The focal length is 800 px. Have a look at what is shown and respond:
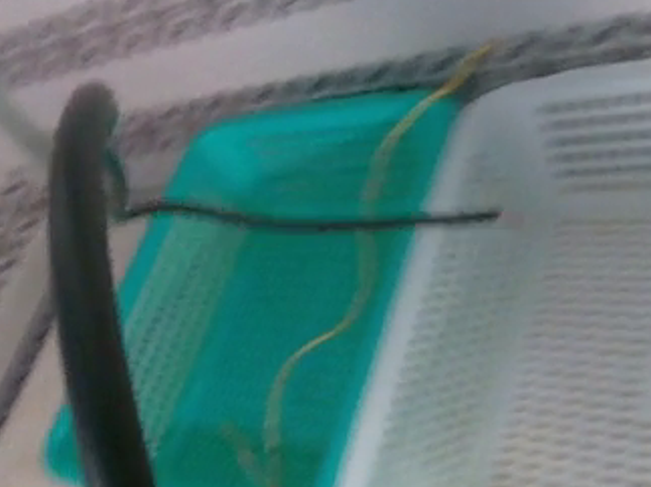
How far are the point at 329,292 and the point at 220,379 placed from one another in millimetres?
121

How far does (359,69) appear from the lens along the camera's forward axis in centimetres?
68.6

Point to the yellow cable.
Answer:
(361,290)

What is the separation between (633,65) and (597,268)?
13.7 cm

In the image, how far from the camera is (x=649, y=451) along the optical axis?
1.606ft

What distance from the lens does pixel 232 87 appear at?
29.59 inches

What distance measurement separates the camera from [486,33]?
2.029ft

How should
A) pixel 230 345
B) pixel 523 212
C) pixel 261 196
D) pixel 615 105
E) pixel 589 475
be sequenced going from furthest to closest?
pixel 261 196 → pixel 230 345 → pixel 523 212 → pixel 615 105 → pixel 589 475

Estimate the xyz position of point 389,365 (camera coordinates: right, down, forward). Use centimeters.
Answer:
(3.9, 7.5, 49.3)

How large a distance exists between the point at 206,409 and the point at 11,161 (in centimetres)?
42.4

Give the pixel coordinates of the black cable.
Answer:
(105,457)

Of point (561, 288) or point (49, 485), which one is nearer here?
point (561, 288)

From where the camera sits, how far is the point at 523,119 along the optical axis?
1.912 ft

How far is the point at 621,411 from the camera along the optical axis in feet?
1.68

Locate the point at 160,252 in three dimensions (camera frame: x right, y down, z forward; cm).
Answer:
(-14.5, 0.8, 68.3)

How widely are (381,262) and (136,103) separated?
323 mm

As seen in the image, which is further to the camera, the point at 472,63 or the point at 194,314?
the point at 194,314

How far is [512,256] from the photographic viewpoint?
1.948ft

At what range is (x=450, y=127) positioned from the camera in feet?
1.93
